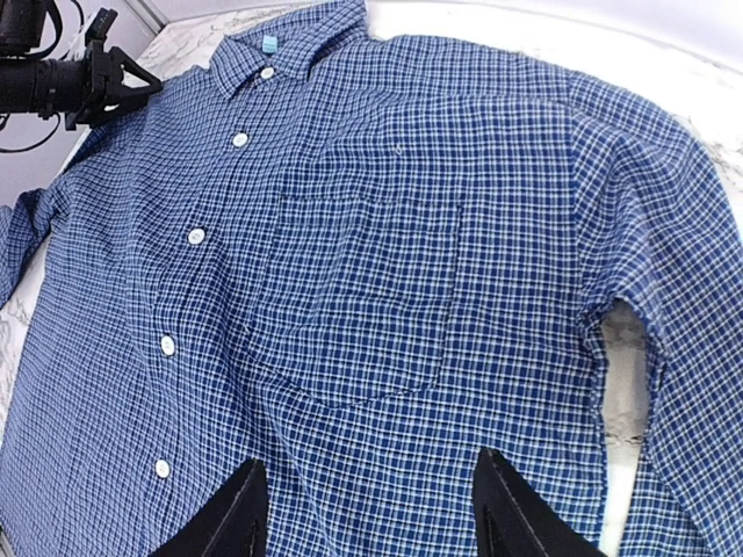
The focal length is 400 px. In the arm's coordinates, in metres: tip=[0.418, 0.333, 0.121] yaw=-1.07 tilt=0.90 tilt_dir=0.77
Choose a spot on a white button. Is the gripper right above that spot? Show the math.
White button: at (160, 467)
Spot straight below the gripper: (430, 456)
Error right in the image ~ -0.184 m
Error up in the image ~ -0.019 m
Image right, in the arm's axes = (cos(yaw), sin(yaw)) = (cos(-1.07), sin(-1.07)) = (0.480, -0.877)
Image up, in the arm's axes = (-sin(yaw), cos(yaw)) = (0.877, 0.480)
Move = error right * image right + error up * image up = -0.184 * (0.480, -0.877) + (-0.019) * (0.877, 0.480) = (-0.105, 0.152) m
Goal = tip + move = (0.418, 0.333) + (-0.105, 0.152) = (0.313, 0.485) m
Distance to move = sqrt((-0.105)**2 + 0.152**2) = 0.185 m
Lined up (within 0.02 m)? 0.185 >= 0.02, so no
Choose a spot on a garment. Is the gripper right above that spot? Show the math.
Garment: at (339, 266)
Spot straight below the gripper: (430, 456)
Error right in the image ~ -0.048 m
Error up in the image ~ 0.110 m
Image right, in the arm's axes = (cos(yaw), sin(yaw)) = (cos(-1.07), sin(-1.07)) = (0.480, -0.877)
Image up, in the arm's axes = (-sin(yaw), cos(yaw)) = (0.877, 0.480)
Move = error right * image right + error up * image up = -0.048 * (0.480, -0.877) + 0.110 * (0.877, 0.480) = (0.073, 0.095) m
Goal = tip + move = (0.418, 0.333) + (0.073, 0.095) = (0.491, 0.428) m
Distance to move = sqrt(0.073**2 + 0.095**2) = 0.120 m
Lined up (within 0.02 m)? 0.120 >= 0.02, so no
